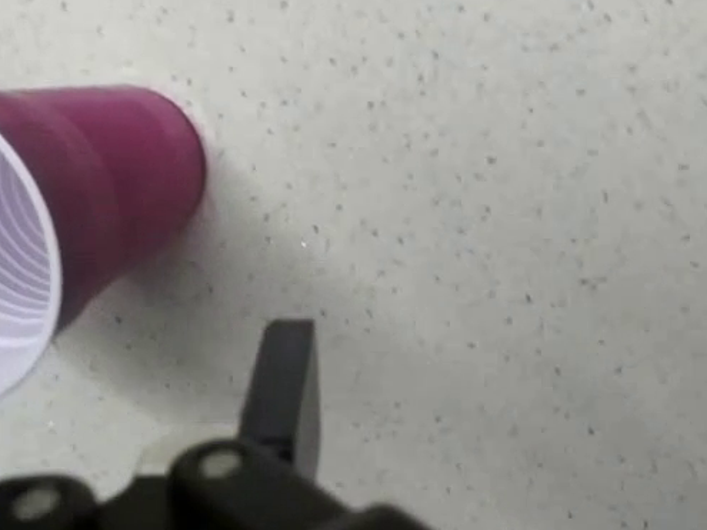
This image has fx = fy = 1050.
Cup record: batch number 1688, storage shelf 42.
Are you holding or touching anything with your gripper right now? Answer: No, I don't appear to be holding or touching any object.
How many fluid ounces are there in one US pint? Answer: 16 US fluid ounces
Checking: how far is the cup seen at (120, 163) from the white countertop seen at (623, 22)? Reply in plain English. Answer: Straight line: 15 cm.
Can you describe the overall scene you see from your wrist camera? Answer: I see a pale, speckled surface with a reddish-purple cup at the left, its white ribbed interior partly visible. The cup is cut off by the edge of the view. Part of my black gripper shows at the bottom.
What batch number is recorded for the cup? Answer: The cup's recorded batch number is 1688.
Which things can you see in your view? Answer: A cup, a speckled surface, black gripper parts
